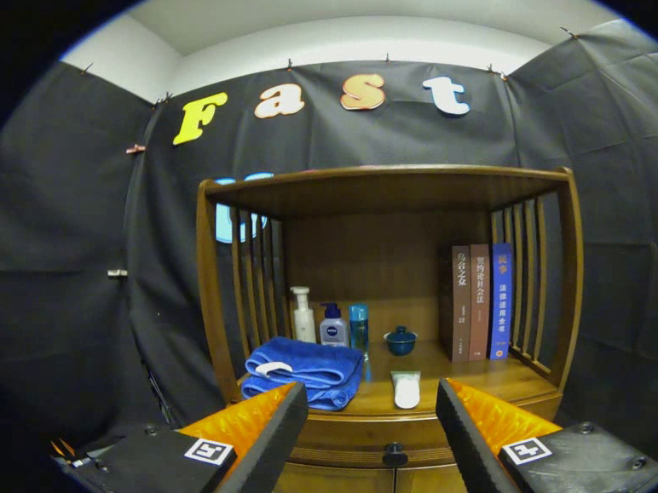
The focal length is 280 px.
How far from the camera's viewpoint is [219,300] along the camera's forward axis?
1.284 ft

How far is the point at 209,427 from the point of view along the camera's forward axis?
8.0 centimetres

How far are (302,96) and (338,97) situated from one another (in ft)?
0.58

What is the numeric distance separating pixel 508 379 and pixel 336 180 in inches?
17.99

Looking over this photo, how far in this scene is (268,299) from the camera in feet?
1.94

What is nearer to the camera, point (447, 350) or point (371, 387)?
point (371, 387)

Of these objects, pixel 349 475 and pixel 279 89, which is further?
pixel 279 89

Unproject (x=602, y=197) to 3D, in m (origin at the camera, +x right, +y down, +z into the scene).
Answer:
(0.869, -0.227, 0.568)

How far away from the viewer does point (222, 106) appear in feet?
3.89

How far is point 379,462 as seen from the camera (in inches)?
11.20

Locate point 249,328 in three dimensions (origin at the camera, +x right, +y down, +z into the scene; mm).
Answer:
(-153, 169, 485)

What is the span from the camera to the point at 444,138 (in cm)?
100.8

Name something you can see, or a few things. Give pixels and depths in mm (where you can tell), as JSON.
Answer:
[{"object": "folded blue towel", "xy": [305, 370], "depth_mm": 383}, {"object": "closed drawer", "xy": [342, 444], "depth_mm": 311}, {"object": "blue-capped bottle", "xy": [331, 326], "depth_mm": 567}, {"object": "wooden cabinet", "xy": [558, 297]}, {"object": "small blue lidded cup", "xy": [401, 340], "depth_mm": 531}]

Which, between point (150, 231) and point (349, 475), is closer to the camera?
point (349, 475)

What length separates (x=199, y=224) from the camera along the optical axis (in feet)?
1.24

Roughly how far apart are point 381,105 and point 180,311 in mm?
1326

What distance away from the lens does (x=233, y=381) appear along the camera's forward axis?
375 mm

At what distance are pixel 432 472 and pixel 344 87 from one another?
151.5 cm
